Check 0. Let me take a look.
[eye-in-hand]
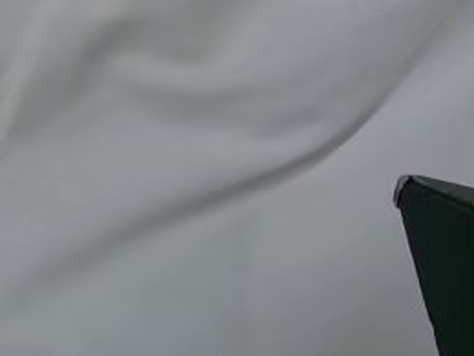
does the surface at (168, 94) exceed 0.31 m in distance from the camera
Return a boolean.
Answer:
false
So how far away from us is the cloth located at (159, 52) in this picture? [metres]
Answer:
Relative to the camera, the cloth located at (159, 52) sits at a depth of 0.227 m.
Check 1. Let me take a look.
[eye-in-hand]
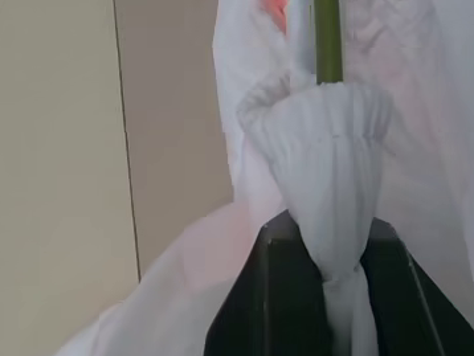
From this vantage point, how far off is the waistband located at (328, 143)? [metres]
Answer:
The waistband located at (328, 143) lies at roughly 0.070 m from the camera.
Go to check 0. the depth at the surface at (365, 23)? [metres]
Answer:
From the lens, the surface at (365, 23) is about 0.230 m away.
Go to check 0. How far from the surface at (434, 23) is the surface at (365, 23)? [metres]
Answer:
A straight line from the surface at (365, 23) to the surface at (434, 23) would be 0.020 m long.
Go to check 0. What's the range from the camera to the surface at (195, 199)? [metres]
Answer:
In camera coordinates, the surface at (195, 199) has a depth of 0.201 m.
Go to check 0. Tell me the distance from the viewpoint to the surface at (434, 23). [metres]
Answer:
The surface at (434, 23) lies at roughly 0.231 m from the camera.
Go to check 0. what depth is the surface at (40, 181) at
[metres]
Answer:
The picture puts the surface at (40, 181) at a depth of 0.204 m.
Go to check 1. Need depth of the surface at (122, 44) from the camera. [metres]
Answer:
The picture puts the surface at (122, 44) at a depth of 0.325 m.
